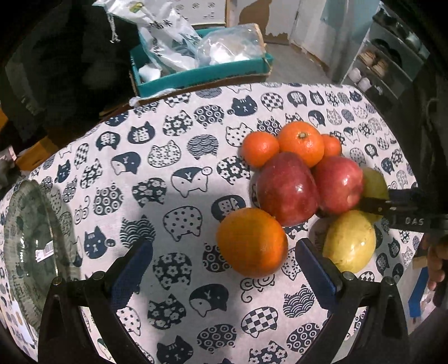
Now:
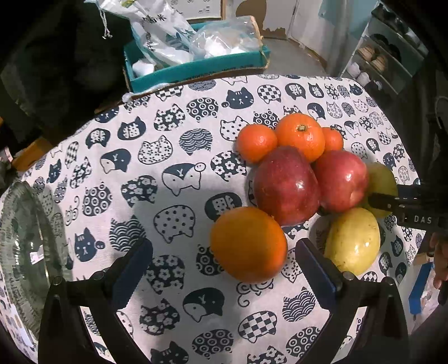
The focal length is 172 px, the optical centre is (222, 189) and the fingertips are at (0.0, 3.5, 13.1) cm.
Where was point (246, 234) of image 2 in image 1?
[249, 233]
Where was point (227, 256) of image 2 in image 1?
[231, 253]
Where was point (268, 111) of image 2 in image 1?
[271, 118]
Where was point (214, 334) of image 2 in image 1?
[219, 328]
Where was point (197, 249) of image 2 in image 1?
[204, 247]
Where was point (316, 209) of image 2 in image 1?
[314, 211]
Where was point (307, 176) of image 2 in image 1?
[307, 180]
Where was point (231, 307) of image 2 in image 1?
[235, 303]
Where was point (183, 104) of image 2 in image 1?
[191, 111]
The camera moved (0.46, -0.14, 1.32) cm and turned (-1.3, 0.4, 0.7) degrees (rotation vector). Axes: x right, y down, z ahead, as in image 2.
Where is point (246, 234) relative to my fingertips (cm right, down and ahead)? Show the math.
Same point in image 1: (249, 233)
Lens distortion: small
Corrected for the turn = (249, 233) rotated by (1.3, -0.4, -0.7) degrees = (248, 228)
Shift in y = 228 - 234 = -6 px, too small to triangulate
Estimated depth ≈ 11.0 cm
Right of the camera = (x - centre x) × depth / focal length = (246 - 222) × 11.0 / 172 = 1.5 cm
Down from the camera = (y - centre y) × depth / focal length = (234 - 189) × 11.0 / 172 = 2.9 cm
From the fingertips = (right, down, depth) - fingertips = (1.5, 2.9, 11.0) - (0.0, 3.5, 13.1) = (1.5, -0.6, -2.1) cm
Would closing now pinch that exact spot? maybe
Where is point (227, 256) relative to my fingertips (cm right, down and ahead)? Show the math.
Same point in image 1: (231, 253)
Lens distortion: small
Corrected for the turn = (231, 253) rotated by (1.3, -0.4, -0.7) degrees = (230, 248)
Shift in y = 248 - 256 = -8 px, too small to triangulate
Estimated depth ≈ 11.2 cm
Right of the camera ≈ 0.3 cm
Down from the camera ≈ 4.6 cm
From the fingertips = (right, down, depth) - fingertips = (0.3, 4.6, 11.2) - (0.0, 3.5, 13.1) = (0.3, 1.1, -1.9) cm
Would closing now pinch that exact spot? yes
